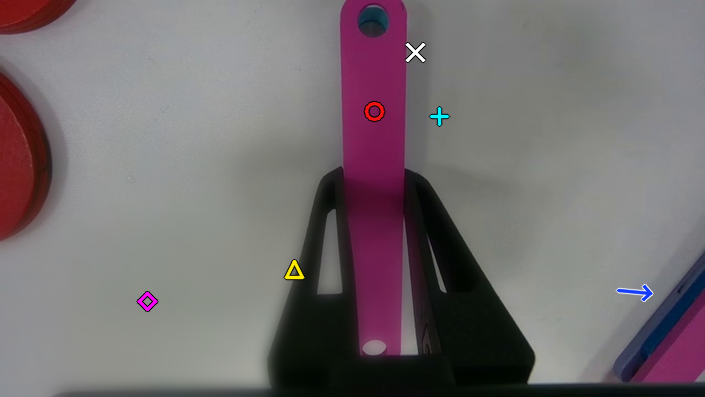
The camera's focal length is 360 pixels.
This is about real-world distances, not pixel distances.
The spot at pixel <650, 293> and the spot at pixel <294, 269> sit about 14 centimeters from each other.
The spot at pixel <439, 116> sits 12 centimeters from the camera.
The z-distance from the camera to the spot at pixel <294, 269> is 14 centimeters.
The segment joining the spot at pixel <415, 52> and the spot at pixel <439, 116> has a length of 2 centimeters.
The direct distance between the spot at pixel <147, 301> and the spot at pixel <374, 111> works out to 11 centimeters.
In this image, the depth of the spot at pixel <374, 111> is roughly 10 centimeters.
